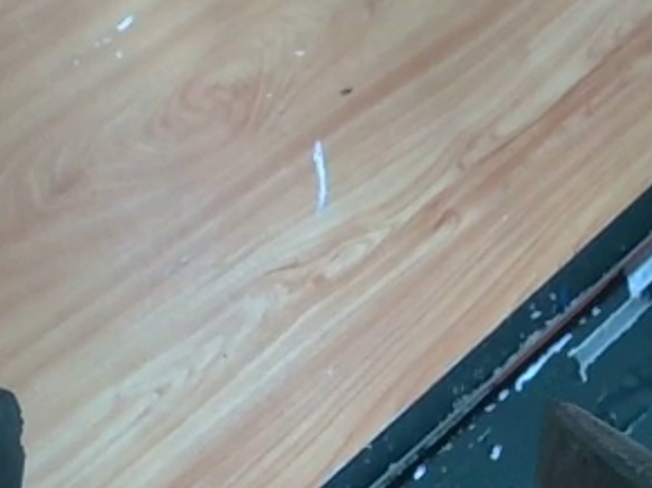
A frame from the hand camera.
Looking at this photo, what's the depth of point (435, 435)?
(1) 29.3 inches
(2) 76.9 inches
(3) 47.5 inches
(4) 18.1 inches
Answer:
4
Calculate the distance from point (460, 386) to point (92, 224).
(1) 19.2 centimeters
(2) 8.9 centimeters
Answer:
1
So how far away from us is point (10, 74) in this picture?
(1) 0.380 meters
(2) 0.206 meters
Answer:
1
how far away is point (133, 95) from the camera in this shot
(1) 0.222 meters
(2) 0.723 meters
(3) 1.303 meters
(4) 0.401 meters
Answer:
4
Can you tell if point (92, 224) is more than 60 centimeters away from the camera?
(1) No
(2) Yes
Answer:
1
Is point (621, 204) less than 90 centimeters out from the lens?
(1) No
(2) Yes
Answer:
2
